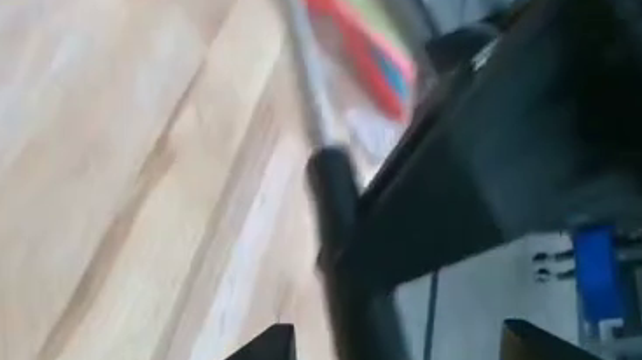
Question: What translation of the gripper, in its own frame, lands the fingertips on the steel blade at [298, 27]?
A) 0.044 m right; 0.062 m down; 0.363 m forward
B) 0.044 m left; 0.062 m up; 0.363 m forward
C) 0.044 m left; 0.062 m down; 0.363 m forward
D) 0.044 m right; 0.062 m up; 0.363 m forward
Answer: B

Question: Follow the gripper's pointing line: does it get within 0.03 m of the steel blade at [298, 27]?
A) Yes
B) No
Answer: B

